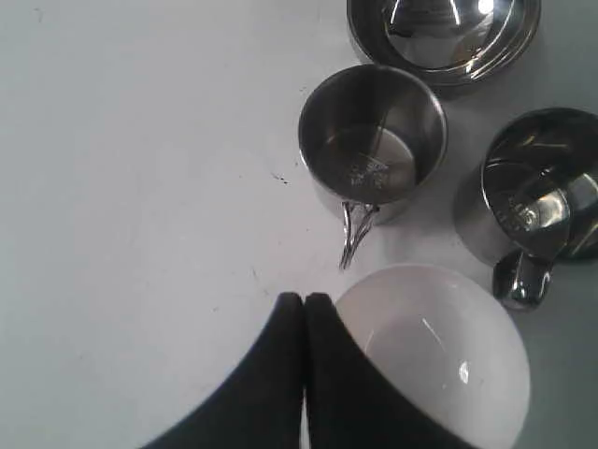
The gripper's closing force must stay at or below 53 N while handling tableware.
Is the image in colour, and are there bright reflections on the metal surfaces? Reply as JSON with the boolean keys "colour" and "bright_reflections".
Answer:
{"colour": true, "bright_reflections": true}
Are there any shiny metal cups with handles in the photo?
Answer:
Yes, there are shiny metal cups with handles in the photo.
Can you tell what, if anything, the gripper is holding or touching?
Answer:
The black fingers overlap the edge of the white dish in view, but it isn't clear whether they are gripping or touching it.
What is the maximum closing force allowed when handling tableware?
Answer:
The maximum closing force allowed is 53 N.
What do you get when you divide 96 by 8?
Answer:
It is 12
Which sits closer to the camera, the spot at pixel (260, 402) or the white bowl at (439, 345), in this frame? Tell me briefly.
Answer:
Should be the spot at pixel (260, 402).
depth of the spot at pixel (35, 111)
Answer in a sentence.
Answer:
The spot at pixel (35, 111) sits about 386 mm away.
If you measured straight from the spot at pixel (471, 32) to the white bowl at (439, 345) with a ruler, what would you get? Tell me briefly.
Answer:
About 235 mm.
